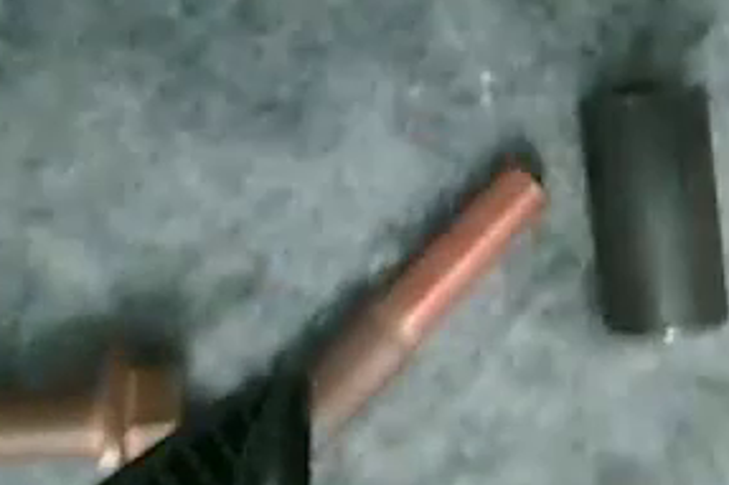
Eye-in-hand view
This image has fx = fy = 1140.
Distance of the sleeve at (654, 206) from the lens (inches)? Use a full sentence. From where the picture was taken, the sleeve at (654, 206) is about 6.2 inches away.
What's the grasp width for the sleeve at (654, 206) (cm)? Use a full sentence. A grasp on the sleeve at (654, 206) requires a jaw opening of about 1.8 centimeters.
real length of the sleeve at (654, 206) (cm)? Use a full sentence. Lengthwise, the sleeve at (654, 206) comes in at around 3.6 centimeters.
